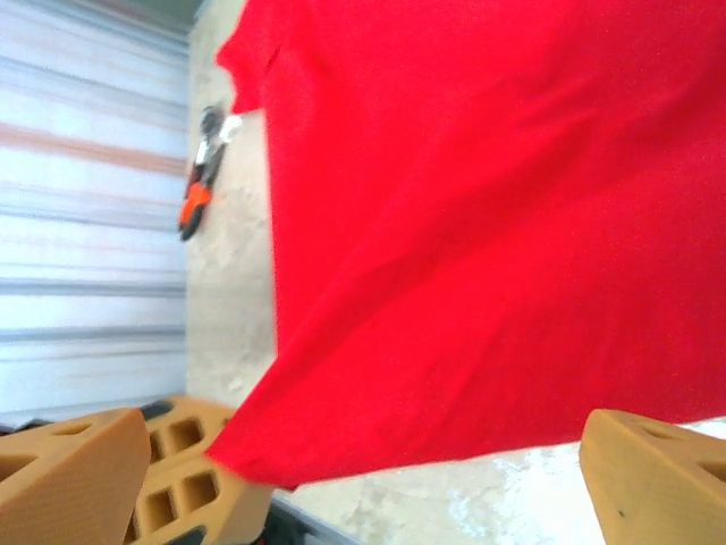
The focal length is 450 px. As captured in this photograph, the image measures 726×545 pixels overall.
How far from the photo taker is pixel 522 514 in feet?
0.829

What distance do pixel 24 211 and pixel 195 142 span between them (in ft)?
0.890

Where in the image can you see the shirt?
[488, 227]

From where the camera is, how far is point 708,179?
186mm

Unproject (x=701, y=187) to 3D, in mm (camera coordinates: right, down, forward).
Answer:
(144, -34, 187)

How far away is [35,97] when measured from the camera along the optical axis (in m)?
0.688

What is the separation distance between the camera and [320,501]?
40.8 centimetres

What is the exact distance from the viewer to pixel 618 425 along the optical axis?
0.082 m

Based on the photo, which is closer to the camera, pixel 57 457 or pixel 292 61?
pixel 57 457

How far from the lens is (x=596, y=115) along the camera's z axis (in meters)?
0.217

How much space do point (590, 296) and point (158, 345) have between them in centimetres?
71.7

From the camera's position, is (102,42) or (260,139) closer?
(260,139)

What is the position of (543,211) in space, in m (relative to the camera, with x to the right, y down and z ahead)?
(0.095, -0.030, 0.230)

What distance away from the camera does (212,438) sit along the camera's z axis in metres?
0.148

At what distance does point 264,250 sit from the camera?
0.517m

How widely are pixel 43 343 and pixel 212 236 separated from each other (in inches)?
11.78

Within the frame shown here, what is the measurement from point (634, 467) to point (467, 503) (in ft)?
0.771

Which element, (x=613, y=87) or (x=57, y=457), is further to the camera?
(x=613, y=87)
